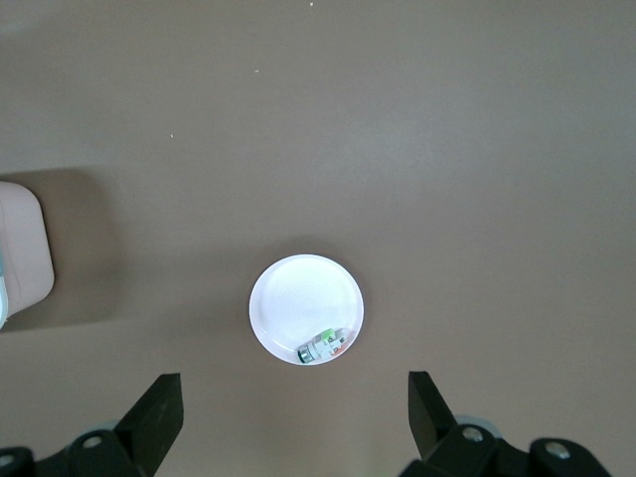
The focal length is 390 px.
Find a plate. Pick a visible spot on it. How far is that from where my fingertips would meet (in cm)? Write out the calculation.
Where the fingertips would meet: at (294, 380), depth ≈ 16.4 cm
Plate: at (305, 295), depth ≈ 63.0 cm
Forward = object depth − fingertip depth = 63.0 − 16.4 = 46.6 cm
Right of the fingertips ≈ -1.3 cm
Down from the fingertips ≈ 3.1 cm
Straight-line distance = √(forward² + right² + down²) = √(46.6² + (-1.3)² + 3.1²) = 46.7 cm
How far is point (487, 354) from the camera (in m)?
0.643
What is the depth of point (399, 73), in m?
0.587
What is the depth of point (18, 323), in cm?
64.7
